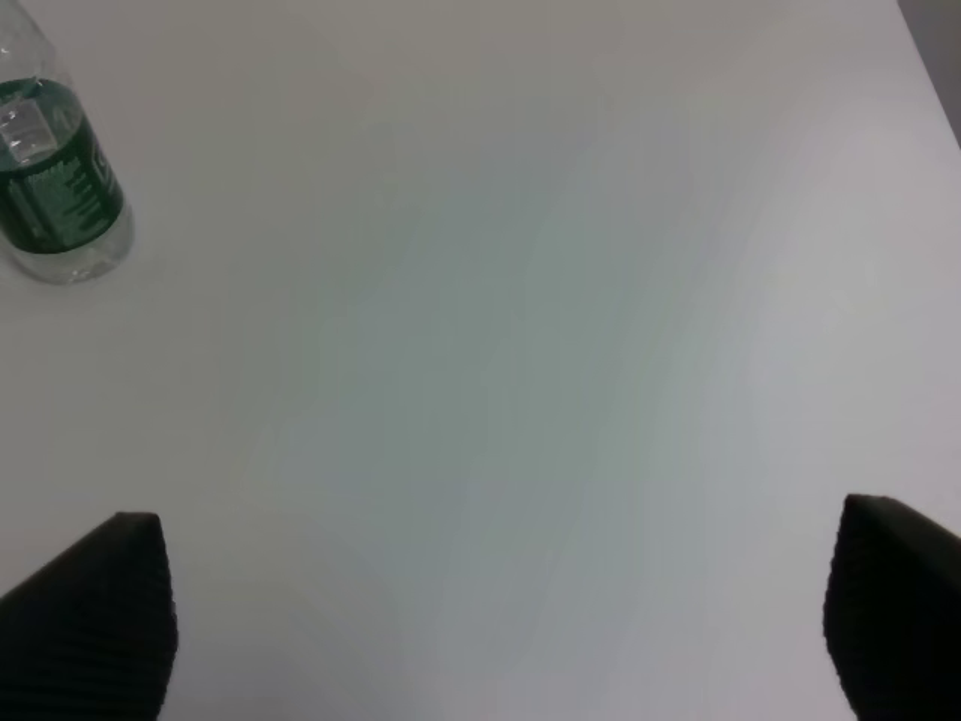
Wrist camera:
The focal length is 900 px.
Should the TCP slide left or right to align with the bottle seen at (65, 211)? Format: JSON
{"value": "left"}
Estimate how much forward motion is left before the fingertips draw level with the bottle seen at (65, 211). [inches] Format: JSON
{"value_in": 9.9}
